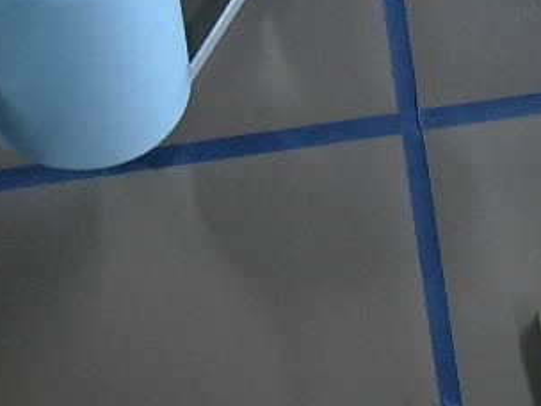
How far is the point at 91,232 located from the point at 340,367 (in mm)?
128

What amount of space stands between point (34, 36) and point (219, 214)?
0.158 m

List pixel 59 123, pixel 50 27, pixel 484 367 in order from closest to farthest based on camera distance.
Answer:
pixel 50 27, pixel 59 123, pixel 484 367

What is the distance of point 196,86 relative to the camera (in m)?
0.383

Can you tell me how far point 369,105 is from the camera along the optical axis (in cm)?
37.5

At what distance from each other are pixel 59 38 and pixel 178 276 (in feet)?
0.543

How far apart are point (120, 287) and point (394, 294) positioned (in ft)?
0.406

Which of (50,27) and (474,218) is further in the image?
(474,218)

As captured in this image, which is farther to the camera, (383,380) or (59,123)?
(383,380)

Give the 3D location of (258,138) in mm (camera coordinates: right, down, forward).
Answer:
(-5, -30, 379)

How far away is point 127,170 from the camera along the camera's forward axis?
38.4 centimetres

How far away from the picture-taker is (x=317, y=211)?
376 millimetres

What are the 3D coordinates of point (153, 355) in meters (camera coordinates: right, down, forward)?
(-0.052, 0.069, 0.380)

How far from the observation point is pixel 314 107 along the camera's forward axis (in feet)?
1.238

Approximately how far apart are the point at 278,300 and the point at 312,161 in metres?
0.065

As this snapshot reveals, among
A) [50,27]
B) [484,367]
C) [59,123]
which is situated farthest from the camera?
[484,367]

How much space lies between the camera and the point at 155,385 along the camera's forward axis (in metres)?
0.380

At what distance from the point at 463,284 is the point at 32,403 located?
7.92 inches

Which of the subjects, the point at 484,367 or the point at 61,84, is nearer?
the point at 61,84

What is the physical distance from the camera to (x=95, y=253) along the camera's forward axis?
1.259 feet

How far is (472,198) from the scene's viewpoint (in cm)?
37.0

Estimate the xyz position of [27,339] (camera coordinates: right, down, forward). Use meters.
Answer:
(-0.108, 0.061, 0.385)

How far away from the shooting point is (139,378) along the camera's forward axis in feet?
1.248
